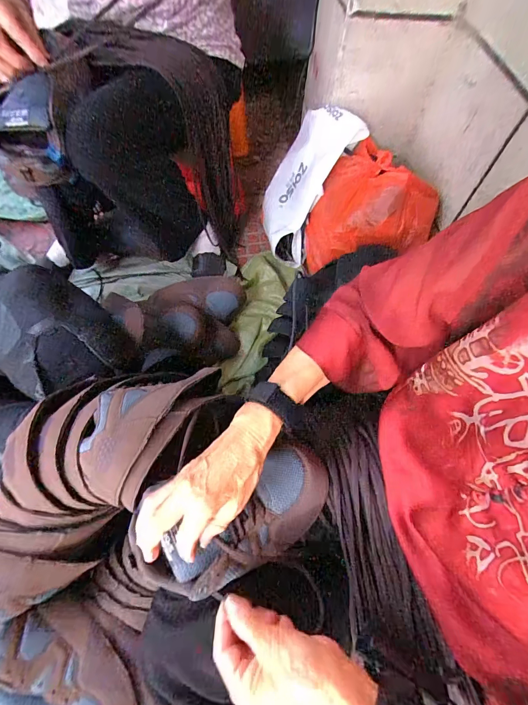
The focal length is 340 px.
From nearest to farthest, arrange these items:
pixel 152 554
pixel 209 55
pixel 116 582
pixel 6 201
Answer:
1. pixel 152 554
2. pixel 116 582
3. pixel 209 55
4. pixel 6 201

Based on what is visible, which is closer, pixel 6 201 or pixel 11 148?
pixel 11 148

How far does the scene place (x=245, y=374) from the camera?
0.787 meters

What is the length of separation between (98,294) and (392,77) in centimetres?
86.2

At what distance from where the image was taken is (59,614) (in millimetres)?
370

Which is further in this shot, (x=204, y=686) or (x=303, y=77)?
(x=303, y=77)

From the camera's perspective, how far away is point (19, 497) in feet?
1.245

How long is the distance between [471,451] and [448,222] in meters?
0.648

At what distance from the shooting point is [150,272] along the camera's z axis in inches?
35.57

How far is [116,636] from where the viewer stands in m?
0.378

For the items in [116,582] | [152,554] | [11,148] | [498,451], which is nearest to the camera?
[498,451]

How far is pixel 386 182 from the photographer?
2.295ft

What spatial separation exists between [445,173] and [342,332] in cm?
60.7

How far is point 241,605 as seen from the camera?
303mm

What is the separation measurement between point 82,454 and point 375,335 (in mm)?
344

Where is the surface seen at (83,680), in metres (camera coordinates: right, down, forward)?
(-0.189, 0.342, 0.352)

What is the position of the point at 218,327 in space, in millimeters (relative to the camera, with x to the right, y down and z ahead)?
(-105, -57, 775)

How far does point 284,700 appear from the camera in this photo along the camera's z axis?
0.248 meters

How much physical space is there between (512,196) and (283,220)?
700 millimetres

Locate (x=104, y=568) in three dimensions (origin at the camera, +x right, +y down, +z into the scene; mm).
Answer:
(-192, 261, 407)

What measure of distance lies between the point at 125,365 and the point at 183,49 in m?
0.600

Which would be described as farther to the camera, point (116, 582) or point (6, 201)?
point (6, 201)

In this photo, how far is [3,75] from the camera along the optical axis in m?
0.506
